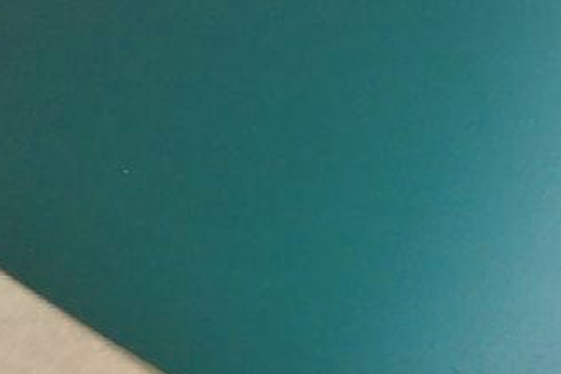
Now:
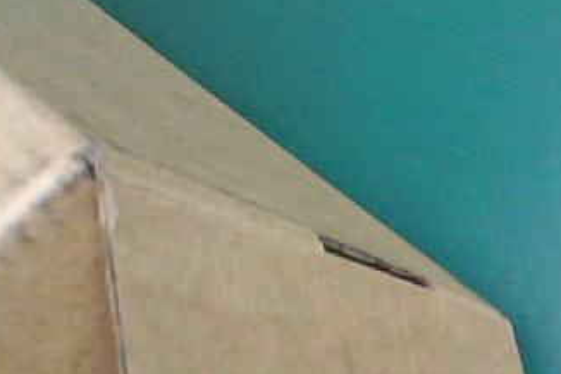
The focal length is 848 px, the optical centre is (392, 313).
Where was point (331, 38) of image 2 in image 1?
[222, 310]
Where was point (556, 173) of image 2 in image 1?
out of view
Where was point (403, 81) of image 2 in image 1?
[277, 341]
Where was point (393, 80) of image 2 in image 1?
[269, 340]
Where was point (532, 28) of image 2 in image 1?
[366, 311]
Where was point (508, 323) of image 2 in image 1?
out of view
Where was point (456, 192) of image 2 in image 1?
out of view
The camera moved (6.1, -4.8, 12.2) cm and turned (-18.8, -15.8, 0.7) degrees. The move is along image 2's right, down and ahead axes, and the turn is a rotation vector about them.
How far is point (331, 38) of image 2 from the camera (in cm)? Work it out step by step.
Same point in image 1: (222, 310)
Lens distortion: small
With the camera's turn undone = (222, 310) rotated by (18.8, 15.8, -0.7) degrees = (456, 22)
Disparity in x = 456 - 331 = 125 px
Pixels from centre = 456 - 392 = 64 px
Depth = (focal length × move right - pixels from centre × move ahead) / disparity = (848 × 6.1 - 64 × 12.2) / 125 = (5172.8 - 780.8) / 125 = 4392 / 125 = 35.1 cm
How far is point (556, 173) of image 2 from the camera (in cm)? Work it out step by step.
Same point in image 1: out of view, so can't triangulate
Depth ≈ 30.2 cm
